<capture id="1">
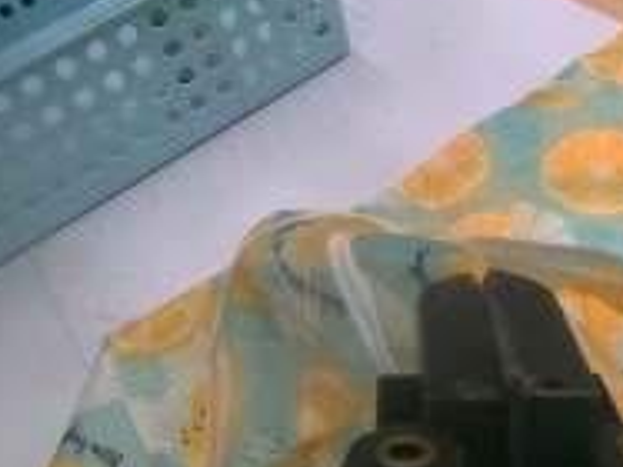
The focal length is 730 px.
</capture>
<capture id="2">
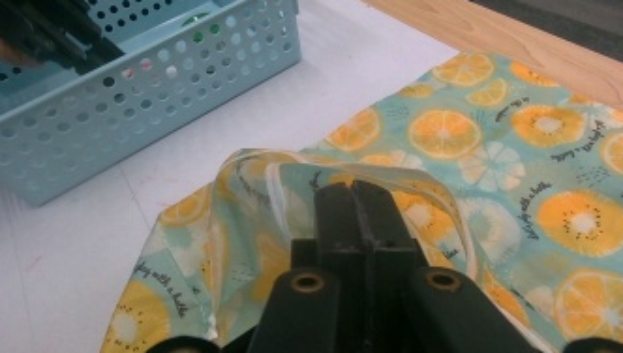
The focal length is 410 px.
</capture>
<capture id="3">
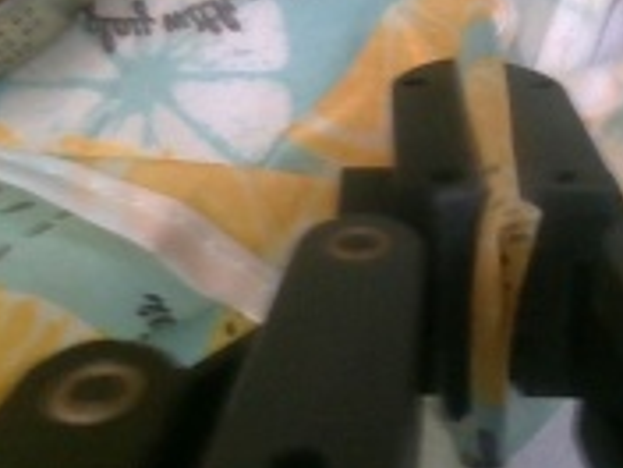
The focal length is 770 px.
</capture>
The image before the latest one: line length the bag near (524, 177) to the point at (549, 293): 8.1 centimeters.
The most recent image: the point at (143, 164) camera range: 10.6 centimeters.
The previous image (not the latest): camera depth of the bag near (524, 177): 26.6 centimeters.
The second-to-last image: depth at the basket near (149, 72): 31.2 centimeters.
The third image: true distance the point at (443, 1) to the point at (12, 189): 6.4 centimeters.
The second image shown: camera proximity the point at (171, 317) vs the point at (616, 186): The point at (171, 317).
